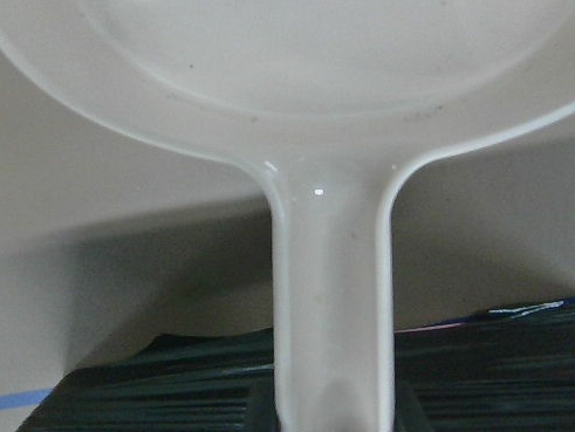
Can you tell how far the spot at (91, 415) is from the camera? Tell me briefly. I'd say 25.3 cm.
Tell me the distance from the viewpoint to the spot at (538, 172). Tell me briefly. It's 23.7 cm away.
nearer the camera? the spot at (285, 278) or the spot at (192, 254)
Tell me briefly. The spot at (285, 278).
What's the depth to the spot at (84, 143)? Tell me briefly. Close to 25.2 cm.
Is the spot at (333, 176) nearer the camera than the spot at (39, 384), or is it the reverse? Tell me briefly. The spot at (333, 176) is nearer the lens.
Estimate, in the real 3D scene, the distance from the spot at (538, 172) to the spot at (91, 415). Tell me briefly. Best guess: 23.1 cm.
